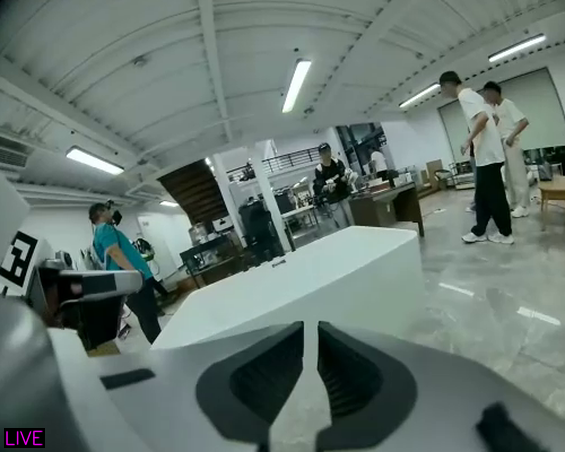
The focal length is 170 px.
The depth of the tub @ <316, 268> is 0.88 m.
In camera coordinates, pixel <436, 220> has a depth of 2.15 m.
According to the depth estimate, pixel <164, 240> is 5.42 m from the camera.
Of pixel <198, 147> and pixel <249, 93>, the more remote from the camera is pixel <198, 147>.
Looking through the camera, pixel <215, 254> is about 3.89 m away.
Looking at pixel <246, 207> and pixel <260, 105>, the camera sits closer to pixel <260, 105>.
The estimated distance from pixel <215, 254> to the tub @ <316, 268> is 3.51 m.
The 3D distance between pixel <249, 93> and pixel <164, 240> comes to 5.23 m.
